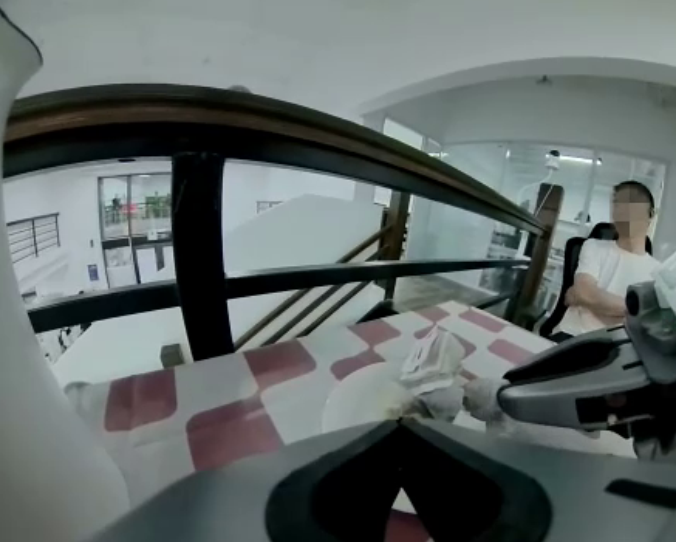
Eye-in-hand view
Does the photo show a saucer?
yes
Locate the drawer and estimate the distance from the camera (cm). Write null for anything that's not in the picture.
null
